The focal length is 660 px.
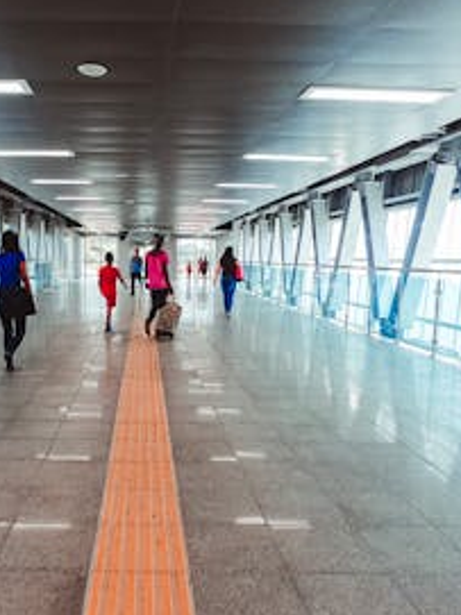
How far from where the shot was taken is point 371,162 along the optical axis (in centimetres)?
1498

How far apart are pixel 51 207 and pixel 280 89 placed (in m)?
20.5

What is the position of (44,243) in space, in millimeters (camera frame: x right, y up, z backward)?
(-10232, 3427, -34726)

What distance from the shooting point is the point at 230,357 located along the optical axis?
998 cm

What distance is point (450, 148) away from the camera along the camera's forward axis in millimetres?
12218

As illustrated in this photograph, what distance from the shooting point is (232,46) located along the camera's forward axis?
6.05 metres

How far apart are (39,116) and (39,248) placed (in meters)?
25.6

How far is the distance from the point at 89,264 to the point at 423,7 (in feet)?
209

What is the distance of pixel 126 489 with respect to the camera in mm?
4062

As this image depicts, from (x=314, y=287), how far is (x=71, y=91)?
1143cm

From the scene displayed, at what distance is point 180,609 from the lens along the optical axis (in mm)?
2690

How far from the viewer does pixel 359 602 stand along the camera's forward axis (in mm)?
2896

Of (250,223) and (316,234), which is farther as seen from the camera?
(250,223)

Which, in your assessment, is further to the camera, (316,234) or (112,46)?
(316,234)

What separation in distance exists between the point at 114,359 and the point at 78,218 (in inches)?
1007

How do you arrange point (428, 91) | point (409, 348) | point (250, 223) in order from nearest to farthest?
1. point (428, 91)
2. point (409, 348)
3. point (250, 223)

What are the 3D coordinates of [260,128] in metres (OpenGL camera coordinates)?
(0.37, 2.67, -10.01)

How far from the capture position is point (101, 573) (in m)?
2.96

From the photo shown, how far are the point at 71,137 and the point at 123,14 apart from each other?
5.87 m

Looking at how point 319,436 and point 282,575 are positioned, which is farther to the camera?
point 319,436

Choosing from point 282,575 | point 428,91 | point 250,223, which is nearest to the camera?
point 282,575

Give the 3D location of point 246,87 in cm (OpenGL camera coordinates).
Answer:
(13, 247, -754)

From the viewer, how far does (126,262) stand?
57249 mm
